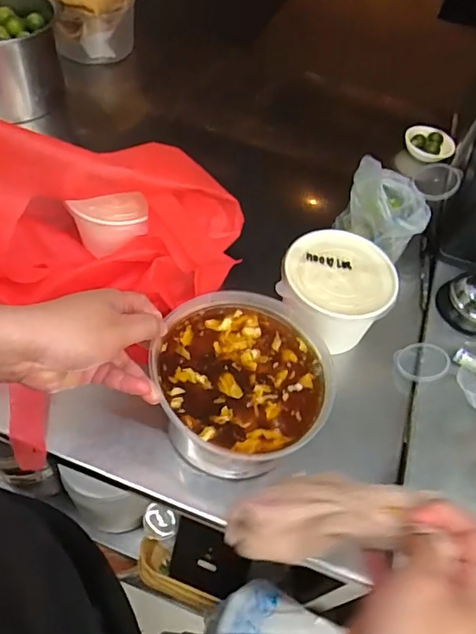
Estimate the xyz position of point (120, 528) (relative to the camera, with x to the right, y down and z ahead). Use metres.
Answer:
(-0.166, 0.298, 0.693)

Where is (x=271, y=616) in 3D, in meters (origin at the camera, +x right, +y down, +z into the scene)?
(0.036, 0.321, 0.528)

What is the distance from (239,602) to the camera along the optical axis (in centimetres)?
55.4

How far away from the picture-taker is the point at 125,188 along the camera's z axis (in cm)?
45.9

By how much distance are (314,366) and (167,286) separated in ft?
0.515

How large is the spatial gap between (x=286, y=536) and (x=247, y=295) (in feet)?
0.655

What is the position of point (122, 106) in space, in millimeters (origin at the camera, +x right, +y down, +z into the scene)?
(-178, -326, 760)

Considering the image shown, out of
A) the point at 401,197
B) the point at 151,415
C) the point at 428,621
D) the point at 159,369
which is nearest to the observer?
the point at 428,621

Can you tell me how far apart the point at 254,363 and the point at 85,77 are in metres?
0.599

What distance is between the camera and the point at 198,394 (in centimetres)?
39.0

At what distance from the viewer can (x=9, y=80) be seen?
662 millimetres

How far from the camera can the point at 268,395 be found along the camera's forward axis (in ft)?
1.294

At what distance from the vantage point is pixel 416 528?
0.281 metres

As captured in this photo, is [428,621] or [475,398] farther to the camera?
[475,398]

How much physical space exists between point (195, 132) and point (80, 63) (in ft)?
0.797

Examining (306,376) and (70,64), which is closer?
(306,376)

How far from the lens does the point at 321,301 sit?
0.448 m

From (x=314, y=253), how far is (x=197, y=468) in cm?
23.0

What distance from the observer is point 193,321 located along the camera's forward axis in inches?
16.81

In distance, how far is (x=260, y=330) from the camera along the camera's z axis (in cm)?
43.0

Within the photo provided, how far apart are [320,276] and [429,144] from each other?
380 millimetres

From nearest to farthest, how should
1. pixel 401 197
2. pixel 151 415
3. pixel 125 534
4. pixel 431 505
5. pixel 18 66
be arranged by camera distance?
pixel 431 505 < pixel 151 415 < pixel 401 197 < pixel 18 66 < pixel 125 534

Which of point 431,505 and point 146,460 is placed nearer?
point 431,505
